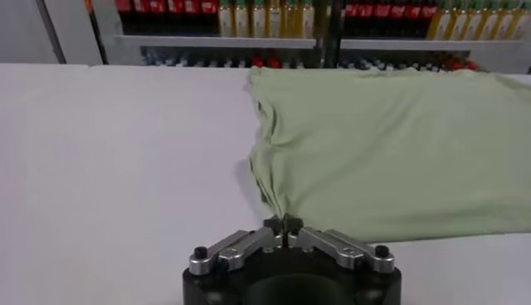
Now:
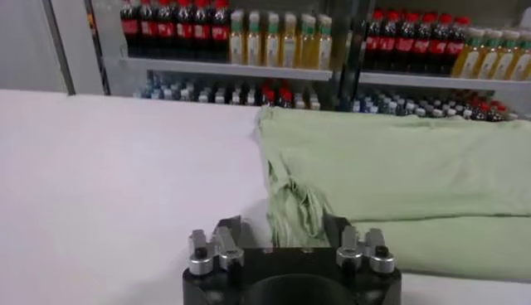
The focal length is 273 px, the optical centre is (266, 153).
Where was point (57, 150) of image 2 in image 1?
[97, 104]
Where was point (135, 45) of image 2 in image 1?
[129, 22]
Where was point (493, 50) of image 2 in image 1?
[463, 12]
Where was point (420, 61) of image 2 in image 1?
[397, 26]
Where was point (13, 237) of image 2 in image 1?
[90, 152]
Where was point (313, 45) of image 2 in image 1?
[297, 15]
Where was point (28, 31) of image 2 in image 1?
[17, 13]
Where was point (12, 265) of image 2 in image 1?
[96, 165]
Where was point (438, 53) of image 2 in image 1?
[413, 17]
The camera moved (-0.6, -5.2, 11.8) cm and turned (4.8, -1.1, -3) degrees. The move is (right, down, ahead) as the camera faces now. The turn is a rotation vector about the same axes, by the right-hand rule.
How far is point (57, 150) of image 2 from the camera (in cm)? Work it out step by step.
Same point in image 1: (97, 104)
Lens distortion: small
Without the rotation = (97, 104) rotated by (-4.8, 1.1, 3) degrees = (108, 119)
Shift in x = 108 − 57 = 51 px
Pixels from centre = 108 − 266 = -158 px
Depth = (focal length × move right − pixels from centre × move ahead) / shift = (273 × (-0.6) − (-158) × 11.8) / 51 = (-163.8 − (-1864.4)) / 51 = 1700.6 / 51 = 33.3 cm
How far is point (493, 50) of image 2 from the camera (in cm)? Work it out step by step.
Same point in image 1: (463, 12)
Lens distortion: small
Without the rotation = (463, 12) rotated by (-4.8, 1.1, 3) degrees = (470, 48)
Shift in x = 470 − 493 = -23 px
Pixels from centre = 470 − 266 = 204 px
Depth = (focal length × move right − pixels from centre × move ahead) / shift = (273 × (-0.6) − 204 × 11.8) / (-23) = (-163.8 − 2407.2) / (-23) = -2571 / (-23) = 111.8 cm
